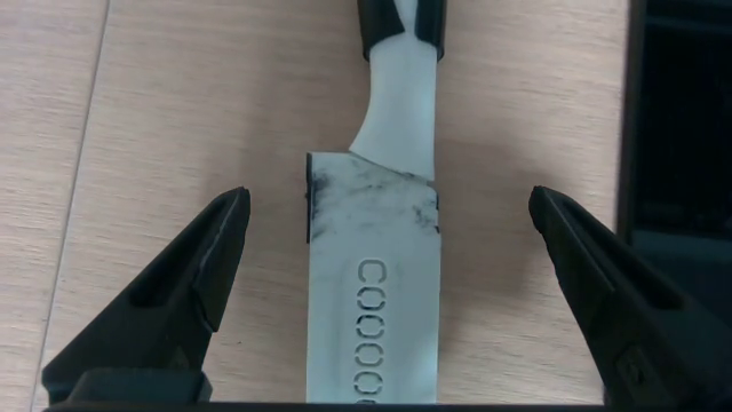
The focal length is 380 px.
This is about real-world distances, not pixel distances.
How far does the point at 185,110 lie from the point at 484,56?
11.9cm

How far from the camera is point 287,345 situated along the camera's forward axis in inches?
5.26

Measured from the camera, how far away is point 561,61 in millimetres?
148

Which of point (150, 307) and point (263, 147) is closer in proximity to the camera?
point (150, 307)

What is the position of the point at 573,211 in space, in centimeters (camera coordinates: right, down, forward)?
(6.1, 0.1, 10.8)

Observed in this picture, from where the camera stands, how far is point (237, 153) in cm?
14.2

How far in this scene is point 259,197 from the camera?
0.14 metres

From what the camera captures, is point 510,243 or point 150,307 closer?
point 150,307

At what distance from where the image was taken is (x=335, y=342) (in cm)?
11.4

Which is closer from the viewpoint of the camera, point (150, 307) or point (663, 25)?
point (150, 307)

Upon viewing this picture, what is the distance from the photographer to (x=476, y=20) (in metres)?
0.15

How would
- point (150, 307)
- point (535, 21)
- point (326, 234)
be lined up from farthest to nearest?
point (535, 21)
point (326, 234)
point (150, 307)

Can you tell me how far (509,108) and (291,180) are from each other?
0.09 m

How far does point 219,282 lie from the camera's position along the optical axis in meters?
0.10

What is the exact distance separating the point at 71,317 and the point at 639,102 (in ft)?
0.75

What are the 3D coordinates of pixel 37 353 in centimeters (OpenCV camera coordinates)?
(-11.6, 5.2, 13.2)

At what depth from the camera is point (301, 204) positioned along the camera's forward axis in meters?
0.14

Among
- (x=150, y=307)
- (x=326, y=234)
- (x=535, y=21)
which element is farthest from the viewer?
(x=535, y=21)

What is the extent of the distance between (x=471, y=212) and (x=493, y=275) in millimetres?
24

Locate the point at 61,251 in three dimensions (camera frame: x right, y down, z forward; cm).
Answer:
(-11.2, 1.6, 13.7)

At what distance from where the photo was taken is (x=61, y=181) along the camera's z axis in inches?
5.52

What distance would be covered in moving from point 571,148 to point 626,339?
85 mm

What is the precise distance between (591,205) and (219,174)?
0.465 feet
